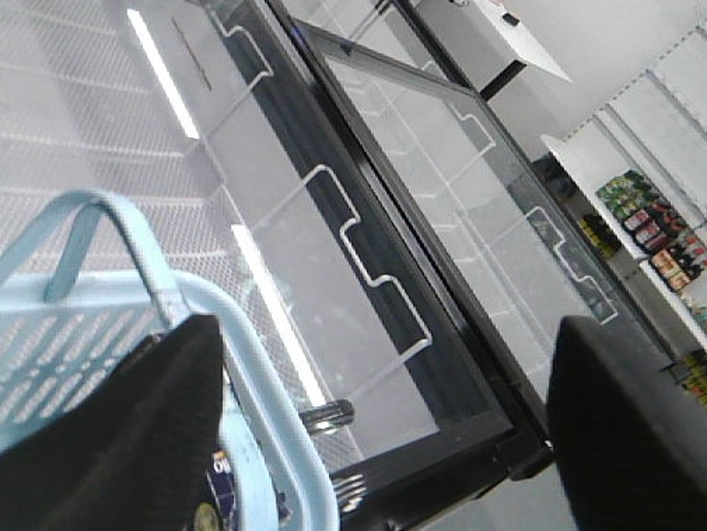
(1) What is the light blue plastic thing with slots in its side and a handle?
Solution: It is a shopping basket.
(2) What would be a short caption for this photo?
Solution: Shopping basket beside empty store shelves
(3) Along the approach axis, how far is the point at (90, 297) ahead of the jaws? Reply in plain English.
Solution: About 0.234 meters.
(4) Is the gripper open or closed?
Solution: It's open.
